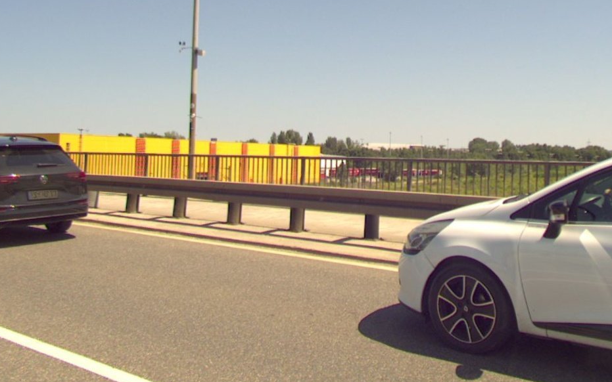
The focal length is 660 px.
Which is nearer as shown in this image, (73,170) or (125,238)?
(73,170)

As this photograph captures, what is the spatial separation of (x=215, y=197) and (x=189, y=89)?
232 inches

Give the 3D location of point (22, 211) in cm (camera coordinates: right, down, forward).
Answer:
(-352, 22, 849)

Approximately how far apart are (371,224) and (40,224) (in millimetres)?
4844

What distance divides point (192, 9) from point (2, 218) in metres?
8.25

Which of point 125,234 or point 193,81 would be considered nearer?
point 125,234

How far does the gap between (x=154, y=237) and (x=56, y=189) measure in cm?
172

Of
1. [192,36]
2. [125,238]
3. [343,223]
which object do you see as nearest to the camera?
[125,238]

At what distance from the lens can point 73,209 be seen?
9.02m

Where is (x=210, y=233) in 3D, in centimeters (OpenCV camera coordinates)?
(-136, 59, 969)

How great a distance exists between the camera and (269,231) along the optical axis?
975cm

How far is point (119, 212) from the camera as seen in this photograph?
12.5 meters

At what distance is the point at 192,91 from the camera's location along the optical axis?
15477 millimetres

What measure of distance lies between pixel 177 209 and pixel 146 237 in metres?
3.14

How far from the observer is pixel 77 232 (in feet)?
32.4

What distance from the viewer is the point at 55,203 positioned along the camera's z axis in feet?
28.9

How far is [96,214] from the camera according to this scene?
918 centimetres

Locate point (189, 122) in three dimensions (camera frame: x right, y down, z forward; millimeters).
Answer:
(-2689, -1579, 15384)

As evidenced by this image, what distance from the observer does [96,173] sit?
9154 mm

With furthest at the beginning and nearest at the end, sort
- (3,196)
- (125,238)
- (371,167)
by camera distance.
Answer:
(371,167) > (125,238) > (3,196)

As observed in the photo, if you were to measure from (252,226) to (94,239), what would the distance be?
7.40 feet

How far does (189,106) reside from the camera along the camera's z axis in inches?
605

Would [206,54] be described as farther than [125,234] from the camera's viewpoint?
Yes
